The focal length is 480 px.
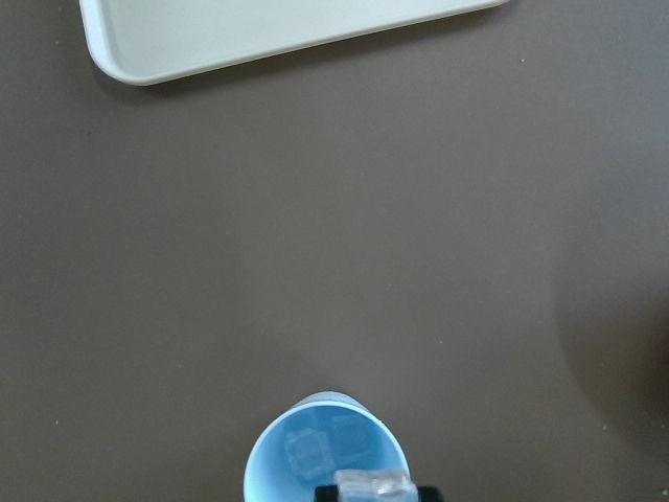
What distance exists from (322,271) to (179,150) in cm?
12.6

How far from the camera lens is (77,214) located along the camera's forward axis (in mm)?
318

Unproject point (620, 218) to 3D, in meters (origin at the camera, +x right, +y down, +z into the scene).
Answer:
(0.188, -0.021, 0.319)

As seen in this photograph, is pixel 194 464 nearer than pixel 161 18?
Yes

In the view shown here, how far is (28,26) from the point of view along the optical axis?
0.332 metres

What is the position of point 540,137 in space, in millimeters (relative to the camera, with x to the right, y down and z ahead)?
(138, -75, 325)

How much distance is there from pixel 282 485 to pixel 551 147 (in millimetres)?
270

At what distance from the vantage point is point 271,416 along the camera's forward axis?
304 mm

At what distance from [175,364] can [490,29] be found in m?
0.308

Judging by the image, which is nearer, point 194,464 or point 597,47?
point 194,464

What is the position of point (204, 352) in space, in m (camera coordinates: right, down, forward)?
(-0.084, 0.066, 0.308)

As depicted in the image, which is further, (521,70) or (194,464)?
(521,70)

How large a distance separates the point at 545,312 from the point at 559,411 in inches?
2.47

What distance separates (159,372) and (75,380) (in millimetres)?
53

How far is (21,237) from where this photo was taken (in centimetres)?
31.6

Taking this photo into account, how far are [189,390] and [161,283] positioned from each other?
2.77 inches

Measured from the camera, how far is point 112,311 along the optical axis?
31.1cm

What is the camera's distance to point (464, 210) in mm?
319

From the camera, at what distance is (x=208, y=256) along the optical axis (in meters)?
0.315

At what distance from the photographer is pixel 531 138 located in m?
0.325

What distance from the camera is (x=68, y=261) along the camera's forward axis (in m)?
0.314
